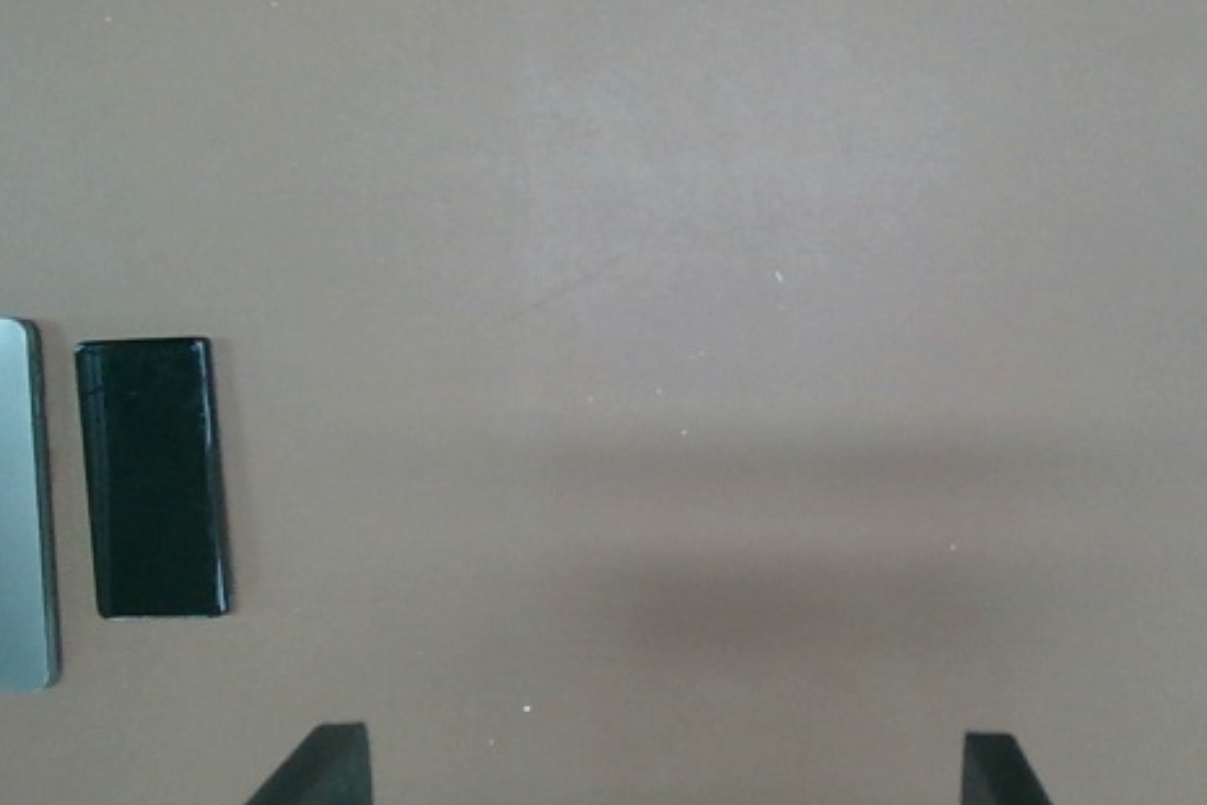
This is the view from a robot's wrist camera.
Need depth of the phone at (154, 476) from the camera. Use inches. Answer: Estimated at 21.8 inches.
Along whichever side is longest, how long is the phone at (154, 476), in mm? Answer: My estimate is 154 millimetres.
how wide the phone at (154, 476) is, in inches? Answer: 3.0 inches
